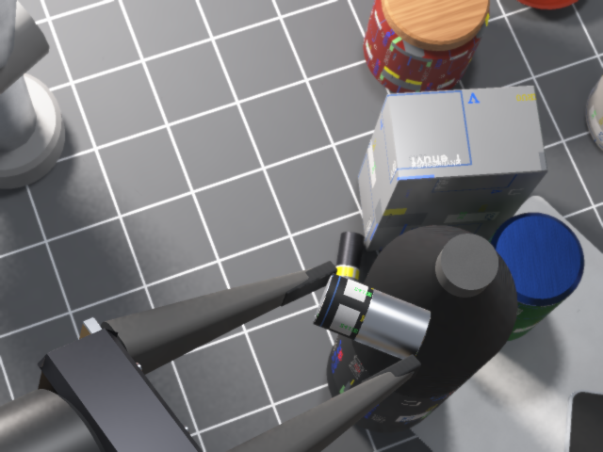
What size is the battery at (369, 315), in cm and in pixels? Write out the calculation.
Real size ≈ 5.1 cm
Endpoints: (321, 297), (423, 337)
Size in pixels = sqrt((423 - 321)^2 + (337 - 297)^2) = 110 px
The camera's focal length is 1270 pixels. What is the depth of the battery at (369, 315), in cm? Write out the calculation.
Depth = focal length * real size / size in pixels = 1270 * 5.1 / 110 = 58.9 cm
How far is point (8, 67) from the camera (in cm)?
81.6
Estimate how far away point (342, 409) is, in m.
0.55
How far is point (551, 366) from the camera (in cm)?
95.9
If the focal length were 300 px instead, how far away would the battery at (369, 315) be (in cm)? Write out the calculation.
Depth = focal length * real size / size in pixels = 300 * 5.1 / 110 = 13.9 cm
